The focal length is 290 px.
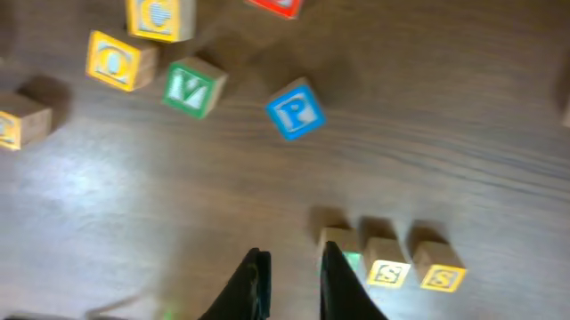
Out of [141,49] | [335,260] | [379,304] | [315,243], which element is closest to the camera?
[335,260]

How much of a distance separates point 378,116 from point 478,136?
0.08 metres

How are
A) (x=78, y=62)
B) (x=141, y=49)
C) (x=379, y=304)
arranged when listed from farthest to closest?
(x=379, y=304) → (x=78, y=62) → (x=141, y=49)

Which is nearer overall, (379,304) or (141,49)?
(141,49)

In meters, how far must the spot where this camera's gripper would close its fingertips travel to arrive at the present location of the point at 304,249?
0.20

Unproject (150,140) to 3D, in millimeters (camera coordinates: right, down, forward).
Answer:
(-116, -18, 247)

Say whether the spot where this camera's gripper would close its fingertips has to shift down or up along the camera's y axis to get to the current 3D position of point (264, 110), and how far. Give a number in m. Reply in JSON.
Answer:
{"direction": "up", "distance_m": 0.073}

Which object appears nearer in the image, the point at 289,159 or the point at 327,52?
the point at 327,52

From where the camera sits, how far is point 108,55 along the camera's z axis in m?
0.19

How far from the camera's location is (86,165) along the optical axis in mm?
264

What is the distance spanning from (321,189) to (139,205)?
0.578 ft

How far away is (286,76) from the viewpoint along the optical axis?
0.710 feet

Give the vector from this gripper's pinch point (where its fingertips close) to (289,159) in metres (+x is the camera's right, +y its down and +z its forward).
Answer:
(0.005, -0.035, 0.152)

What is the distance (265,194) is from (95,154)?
0.16 m

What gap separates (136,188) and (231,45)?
0.530ft

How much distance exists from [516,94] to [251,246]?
260 mm

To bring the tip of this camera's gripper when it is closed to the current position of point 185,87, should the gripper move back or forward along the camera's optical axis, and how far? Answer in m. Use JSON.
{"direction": "forward", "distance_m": 0.098}

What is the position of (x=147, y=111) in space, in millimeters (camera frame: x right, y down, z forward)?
(-113, -40, 236)

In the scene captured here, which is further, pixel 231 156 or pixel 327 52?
pixel 231 156

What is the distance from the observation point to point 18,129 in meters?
0.22

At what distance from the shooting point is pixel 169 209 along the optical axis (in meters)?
0.28

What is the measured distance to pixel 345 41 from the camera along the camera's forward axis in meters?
0.20

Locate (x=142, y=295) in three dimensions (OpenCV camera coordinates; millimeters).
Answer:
(-169, 161, 340)

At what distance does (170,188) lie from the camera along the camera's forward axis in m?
0.27

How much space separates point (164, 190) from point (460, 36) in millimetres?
270

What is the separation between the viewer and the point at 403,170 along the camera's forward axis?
245 mm

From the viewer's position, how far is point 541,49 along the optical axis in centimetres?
19.7
